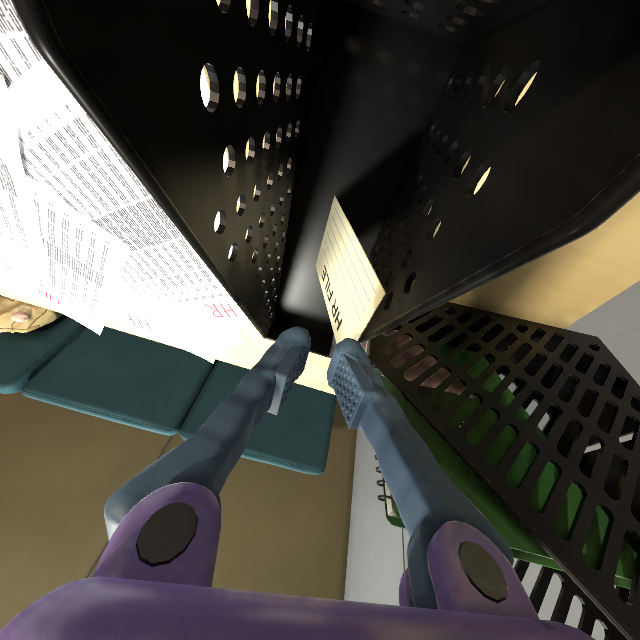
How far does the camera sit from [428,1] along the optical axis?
95 millimetres

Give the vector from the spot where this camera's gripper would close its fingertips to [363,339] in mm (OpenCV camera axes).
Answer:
(30, -7, 24)

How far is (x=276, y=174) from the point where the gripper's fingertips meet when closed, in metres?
0.12

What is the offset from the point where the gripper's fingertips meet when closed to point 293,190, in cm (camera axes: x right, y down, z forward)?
(-2.3, -13.7, 7.8)

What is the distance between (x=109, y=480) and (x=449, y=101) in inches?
67.78

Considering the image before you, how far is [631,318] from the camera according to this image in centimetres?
39.1

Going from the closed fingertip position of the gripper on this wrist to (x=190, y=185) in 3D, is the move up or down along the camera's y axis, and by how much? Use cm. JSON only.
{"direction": "up", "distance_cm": 6.4}

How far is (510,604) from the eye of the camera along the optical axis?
0.05 metres

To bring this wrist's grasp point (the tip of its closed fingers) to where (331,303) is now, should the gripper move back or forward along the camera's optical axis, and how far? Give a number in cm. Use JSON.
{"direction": "forward", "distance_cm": 7.5}

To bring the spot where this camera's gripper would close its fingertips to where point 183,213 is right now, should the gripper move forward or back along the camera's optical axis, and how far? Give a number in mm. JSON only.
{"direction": "back", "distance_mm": 57}

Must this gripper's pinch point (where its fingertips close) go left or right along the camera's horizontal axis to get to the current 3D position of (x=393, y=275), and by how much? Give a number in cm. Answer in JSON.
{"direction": "right", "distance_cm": 4.3}

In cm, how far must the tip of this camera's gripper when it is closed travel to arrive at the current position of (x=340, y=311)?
6.3

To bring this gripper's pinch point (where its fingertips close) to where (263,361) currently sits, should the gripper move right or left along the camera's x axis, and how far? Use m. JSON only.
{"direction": "left", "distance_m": 0.024}

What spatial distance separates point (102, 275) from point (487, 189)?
462 millimetres

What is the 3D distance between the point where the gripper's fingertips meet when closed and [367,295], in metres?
0.05

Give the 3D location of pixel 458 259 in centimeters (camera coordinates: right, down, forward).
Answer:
(4.2, -1.8, 7.2)

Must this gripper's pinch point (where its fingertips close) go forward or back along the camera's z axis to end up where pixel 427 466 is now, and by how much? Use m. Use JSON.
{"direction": "back", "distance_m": 0.061}

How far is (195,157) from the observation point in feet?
0.24

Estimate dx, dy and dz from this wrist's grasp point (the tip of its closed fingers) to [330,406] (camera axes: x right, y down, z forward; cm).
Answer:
(4.8, 36.8, 91.9)

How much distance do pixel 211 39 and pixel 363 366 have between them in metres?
0.12
